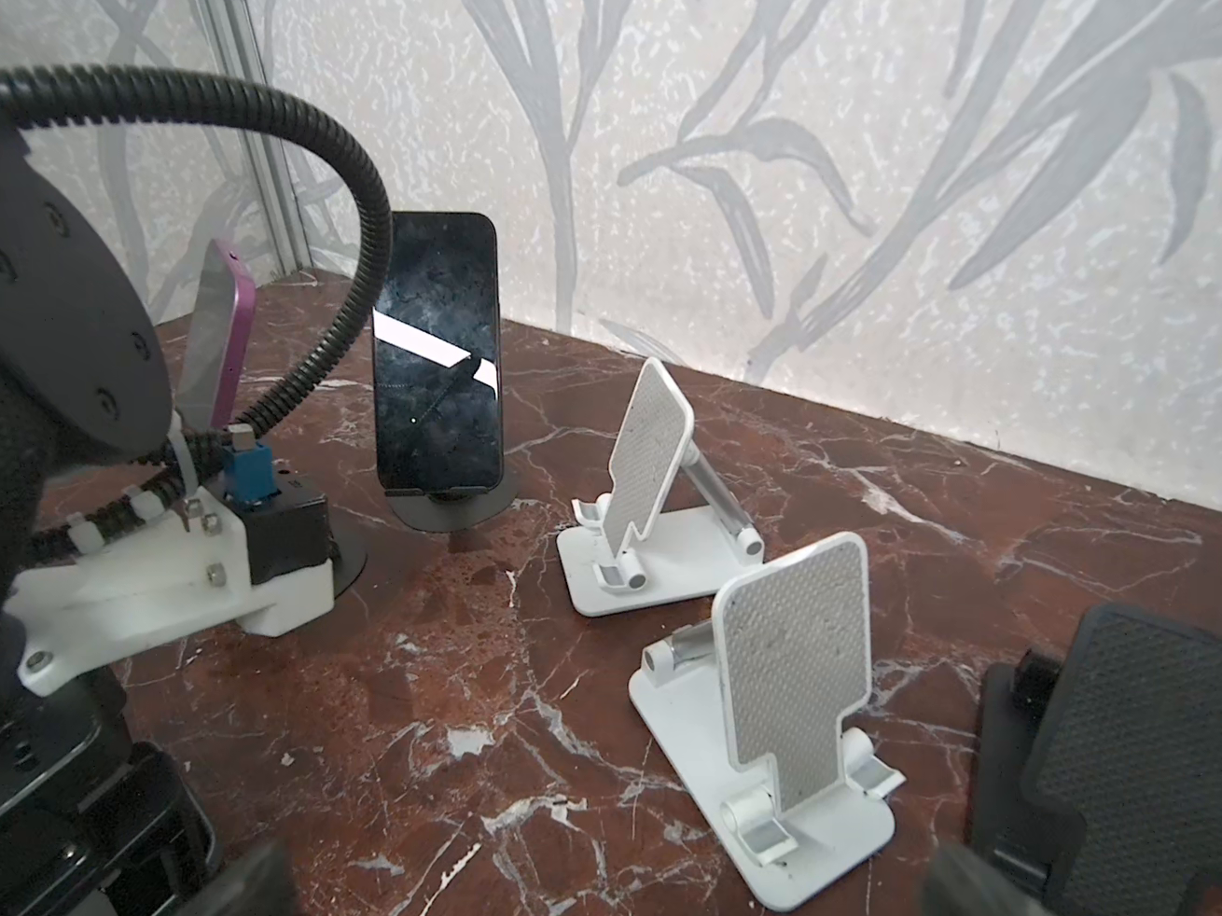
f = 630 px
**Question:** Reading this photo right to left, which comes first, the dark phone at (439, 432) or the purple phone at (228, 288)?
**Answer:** the dark phone

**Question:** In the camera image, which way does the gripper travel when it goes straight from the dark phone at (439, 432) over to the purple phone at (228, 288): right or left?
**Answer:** left

